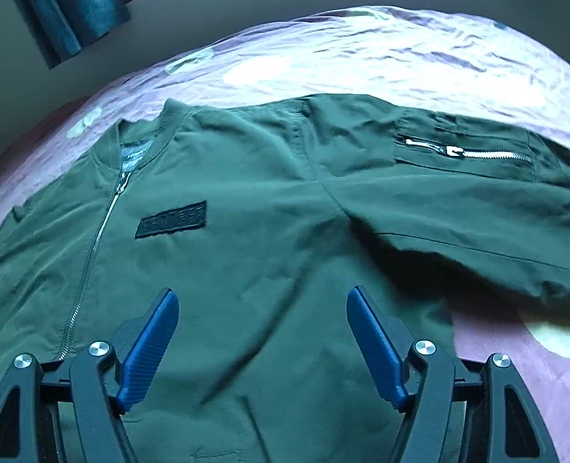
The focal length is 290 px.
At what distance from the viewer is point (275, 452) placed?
0.337 ft

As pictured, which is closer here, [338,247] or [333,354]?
[333,354]

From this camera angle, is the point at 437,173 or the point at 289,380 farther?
the point at 437,173

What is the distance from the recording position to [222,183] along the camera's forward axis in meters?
0.237

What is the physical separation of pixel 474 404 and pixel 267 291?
12.8 cm

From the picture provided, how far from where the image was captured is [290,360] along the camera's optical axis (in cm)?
13.6

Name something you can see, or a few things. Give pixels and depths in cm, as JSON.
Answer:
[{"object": "jacket", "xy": [245, 252], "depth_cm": 18.8}, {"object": "zip pocket", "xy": [466, 152], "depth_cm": 19.2}]

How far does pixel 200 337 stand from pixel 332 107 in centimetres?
22.8

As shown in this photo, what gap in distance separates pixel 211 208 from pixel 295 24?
497 mm

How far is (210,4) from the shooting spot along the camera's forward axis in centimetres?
55.1

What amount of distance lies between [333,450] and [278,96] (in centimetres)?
34.5

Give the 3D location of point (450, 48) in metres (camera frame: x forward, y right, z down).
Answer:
(0.325, 0.269, -0.282)

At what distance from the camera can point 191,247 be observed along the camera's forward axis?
20.2cm

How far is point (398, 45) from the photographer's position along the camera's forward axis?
353mm

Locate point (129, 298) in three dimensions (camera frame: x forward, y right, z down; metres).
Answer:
(0.185, -0.114, 0.051)

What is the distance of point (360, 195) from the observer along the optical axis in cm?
17.5

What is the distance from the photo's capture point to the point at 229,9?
568 mm

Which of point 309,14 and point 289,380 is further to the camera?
point 309,14
